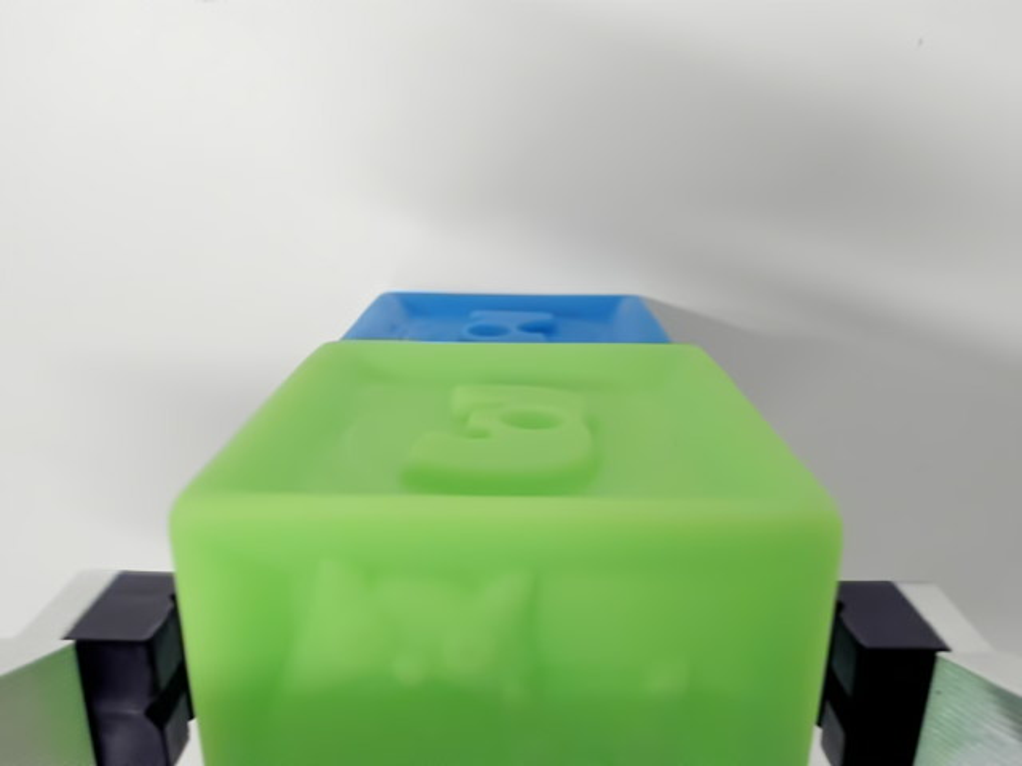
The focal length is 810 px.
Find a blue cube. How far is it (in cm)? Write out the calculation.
Position in the image: (455, 318)
Opposite edges: (362, 315), (655, 320)
Apparent size = √((655 - 362)² + (320 - 315)²) = 293 px
Physical size ≈ 5.3 cm
Depth = focal length × physical size / apparent size = 810 × 5.3 / 293 = 14.7 cm
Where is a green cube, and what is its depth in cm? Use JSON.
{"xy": [463, 554], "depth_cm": 6.7}
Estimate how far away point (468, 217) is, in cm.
15.8
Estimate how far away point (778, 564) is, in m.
0.068
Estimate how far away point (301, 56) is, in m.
0.150
